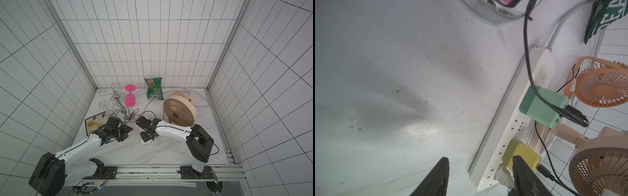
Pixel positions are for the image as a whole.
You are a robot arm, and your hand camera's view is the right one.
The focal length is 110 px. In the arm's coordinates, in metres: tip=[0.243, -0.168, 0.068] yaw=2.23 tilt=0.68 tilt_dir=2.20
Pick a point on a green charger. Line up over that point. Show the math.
Green charger: pixel (541, 107)
Going straight down, the gripper lands at: (446, 126)
Offset right in the image ≈ 0.122 m
Offset up in the image ≈ 0.004 m
Image right, in the arm's axes = (cos(yaw), sin(yaw)) = (cos(2.23), sin(2.23)) = (-0.612, 0.790)
Image up, in the arm's axes = (-sin(yaw), cos(yaw)) = (-0.790, -0.612)
Move = offset right * image right + offset up * image up = 0.122 * (-0.612, 0.790) + 0.004 * (-0.790, -0.612) = (-0.078, 0.094) m
Target = tip + move = (0.243, -0.168) + (-0.078, 0.094) = (0.165, -0.074) m
Distance to move = sqrt((-0.078)^2 + 0.094^2) = 0.122 m
Already lined up (within 0.02 m)? 0.122 >= 0.02, so no
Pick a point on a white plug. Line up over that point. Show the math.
White plug: pixel (501, 173)
Going straight down, the gripper lands at: (446, 126)
Offset right in the image ≈ 0.077 m
Offset up in the image ≈ -0.126 m
Image right, in the arm's axes = (cos(yaw), sin(yaw)) = (cos(2.23), sin(2.23)) = (-0.612, 0.790)
Image up, in the arm's axes = (-sin(yaw), cos(yaw)) = (-0.790, -0.612)
Move = offset right * image right + offset up * image up = 0.077 * (-0.612, 0.790) + (-0.126) * (-0.790, -0.612) = (0.052, 0.138) m
Target = tip + move = (0.243, -0.168) + (0.052, 0.138) = (0.295, -0.030) m
Distance to move = sqrt(0.052^2 + 0.138^2) = 0.147 m
Already lined up (within 0.02 m)? 0.147 >= 0.02, so no
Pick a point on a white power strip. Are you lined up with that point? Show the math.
White power strip: pixel (509, 125)
Going straight down, the gripper lands at: (446, 126)
Offset right in the image ≈ 0.089 m
Offset up in the image ≈ -0.027 m
Image right, in the arm's axes = (cos(yaw), sin(yaw)) = (cos(2.23), sin(2.23)) = (-0.612, 0.790)
Image up, in the arm's axes = (-sin(yaw), cos(yaw)) = (-0.790, -0.612)
Move = offset right * image right + offset up * image up = 0.089 * (-0.612, 0.790) + (-0.027) * (-0.790, -0.612) = (-0.033, 0.087) m
Target = tip + move = (0.243, -0.168) + (-0.033, 0.087) = (0.210, -0.081) m
Distance to move = sqrt((-0.033)^2 + 0.087^2) = 0.093 m
Lined up (within 0.02 m)? 0.093 >= 0.02, so no
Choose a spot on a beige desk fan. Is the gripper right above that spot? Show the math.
Beige desk fan: pixel (601, 171)
Going straight down, the gripper lands at: (446, 126)
Offset right in the image ≈ 0.287 m
Offset up in the image ≈ -0.173 m
Image right, in the arm's axes = (cos(yaw), sin(yaw)) = (cos(2.23), sin(2.23)) = (-0.612, 0.790)
Image up, in the arm's axes = (-sin(yaw), cos(yaw)) = (-0.790, -0.612)
Move = offset right * image right + offset up * image up = 0.287 * (-0.612, 0.790) + (-0.173) * (-0.790, -0.612) = (-0.039, 0.333) m
Target = tip + move = (0.243, -0.168) + (-0.039, 0.333) = (0.204, 0.165) m
Distance to move = sqrt((-0.039)^2 + 0.333^2) = 0.335 m
Lined up (within 0.02 m)? 0.335 >= 0.02, so no
